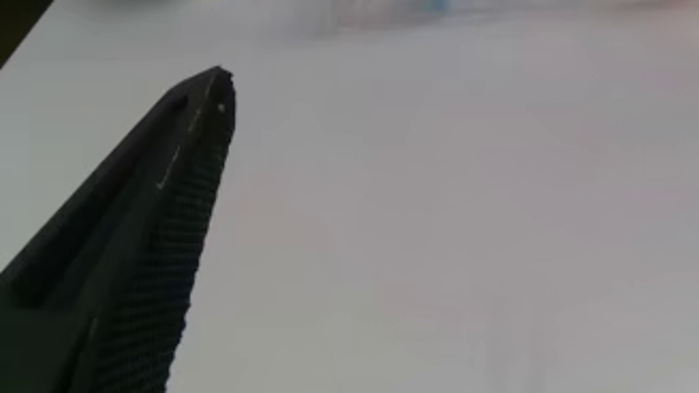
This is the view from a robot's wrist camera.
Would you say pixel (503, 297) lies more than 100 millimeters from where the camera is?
yes
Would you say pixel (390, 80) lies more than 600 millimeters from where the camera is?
no
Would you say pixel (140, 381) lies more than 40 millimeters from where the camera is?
yes
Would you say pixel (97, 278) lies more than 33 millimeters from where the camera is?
yes
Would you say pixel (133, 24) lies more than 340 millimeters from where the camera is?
yes
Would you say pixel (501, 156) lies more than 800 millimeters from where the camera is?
no
